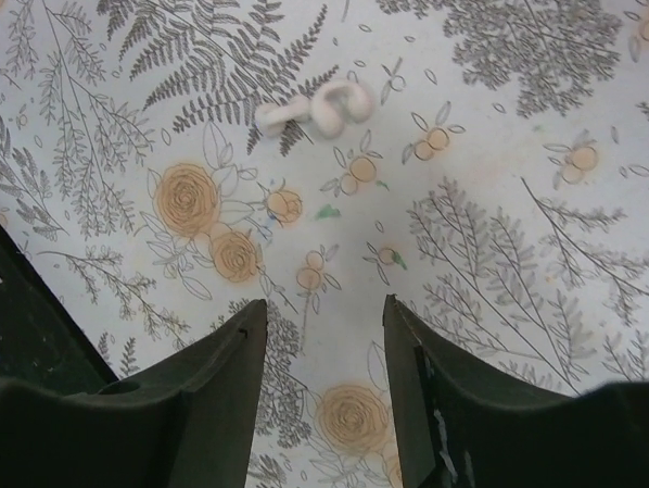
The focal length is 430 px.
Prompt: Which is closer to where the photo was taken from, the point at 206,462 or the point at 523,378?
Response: The point at 206,462

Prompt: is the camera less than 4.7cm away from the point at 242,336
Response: No

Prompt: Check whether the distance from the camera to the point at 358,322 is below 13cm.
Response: No

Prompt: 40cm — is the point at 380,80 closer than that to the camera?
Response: Yes

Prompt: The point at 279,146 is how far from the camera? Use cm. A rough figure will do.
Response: ~21cm

